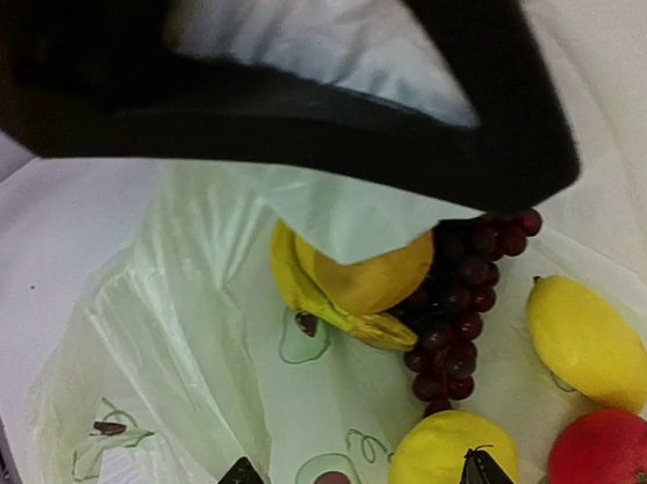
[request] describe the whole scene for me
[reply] Several fruits, including a banana, dark red grapes, yellow fruits and a red one, lie on a pale surface with small printed or drawn pictures. A crumpled translucent whitish plastic sheet or bag covers part of the left side and middle. A dark, out-of-focus gripper part blocks much of the top of the view.
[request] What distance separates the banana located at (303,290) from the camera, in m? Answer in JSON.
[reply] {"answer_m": 0.232}
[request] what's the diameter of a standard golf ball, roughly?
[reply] A standard golf ball is about 43 mm in diameter.
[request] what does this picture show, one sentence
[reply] A wrist camera view of assorted fruit on a pale surface, with a translucent plastic sheet or bag and a black gripper part in front.
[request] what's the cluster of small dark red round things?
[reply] a bunch of grapes
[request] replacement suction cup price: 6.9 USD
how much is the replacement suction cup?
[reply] The replacement suction cup costs 6.9 USD.
